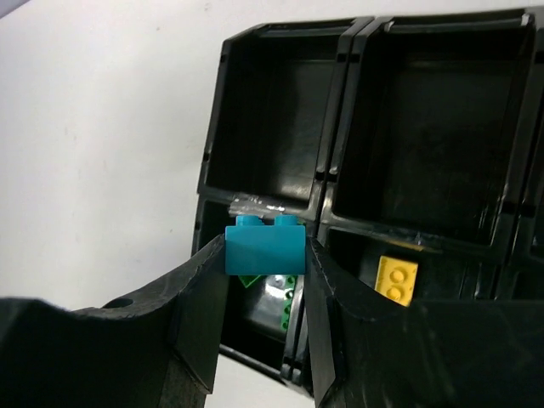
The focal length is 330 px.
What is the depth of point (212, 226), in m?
0.320
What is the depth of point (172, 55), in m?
0.433
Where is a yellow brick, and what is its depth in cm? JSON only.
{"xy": [395, 280], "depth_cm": 29.4}
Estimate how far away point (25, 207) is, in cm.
60.1
